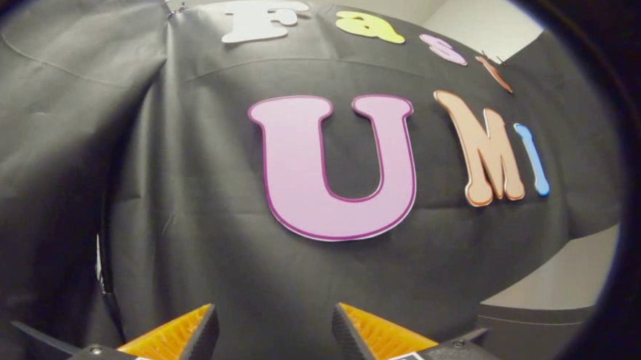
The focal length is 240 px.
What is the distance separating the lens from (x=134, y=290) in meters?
0.233

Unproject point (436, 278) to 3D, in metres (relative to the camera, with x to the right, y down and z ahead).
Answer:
(0.215, 0.187, 0.352)

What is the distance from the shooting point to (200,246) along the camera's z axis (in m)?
0.315

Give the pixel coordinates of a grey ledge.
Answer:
(528,336)

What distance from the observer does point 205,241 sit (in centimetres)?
31.9

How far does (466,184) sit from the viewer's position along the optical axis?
412mm

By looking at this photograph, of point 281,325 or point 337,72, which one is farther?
point 337,72

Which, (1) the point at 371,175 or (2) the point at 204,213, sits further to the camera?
(1) the point at 371,175

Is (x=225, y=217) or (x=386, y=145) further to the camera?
(x=386, y=145)

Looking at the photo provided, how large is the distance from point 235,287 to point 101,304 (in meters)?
0.236

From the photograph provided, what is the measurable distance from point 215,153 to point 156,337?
0.346 metres

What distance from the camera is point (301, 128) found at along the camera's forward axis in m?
0.391

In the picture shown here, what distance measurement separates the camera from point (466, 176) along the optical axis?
1.367 feet

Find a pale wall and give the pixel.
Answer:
(564, 274)

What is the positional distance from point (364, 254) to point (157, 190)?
1.136ft

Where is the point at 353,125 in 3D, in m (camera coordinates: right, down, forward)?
(0.059, -0.110, 0.406)

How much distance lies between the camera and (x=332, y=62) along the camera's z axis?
1.493 feet

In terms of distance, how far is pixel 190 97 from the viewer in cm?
39.5

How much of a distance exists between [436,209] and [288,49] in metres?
0.475
